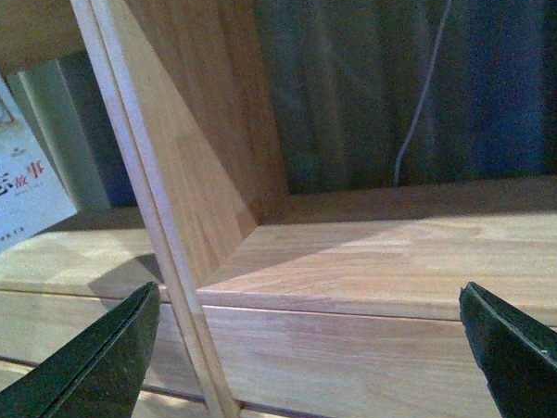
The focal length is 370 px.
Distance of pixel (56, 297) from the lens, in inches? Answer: 19.7
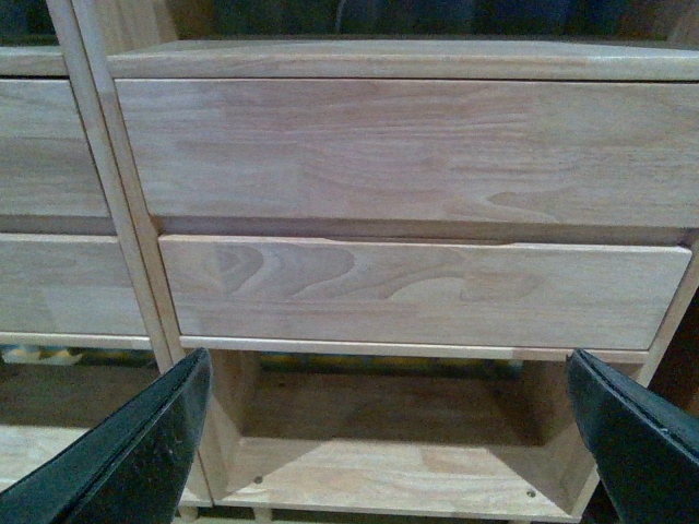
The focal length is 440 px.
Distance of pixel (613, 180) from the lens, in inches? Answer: 15.7
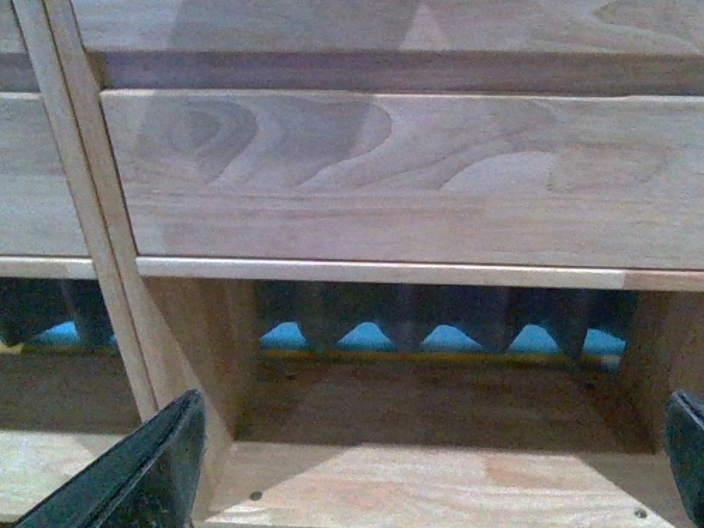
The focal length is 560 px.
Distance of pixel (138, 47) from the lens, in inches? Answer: 15.4
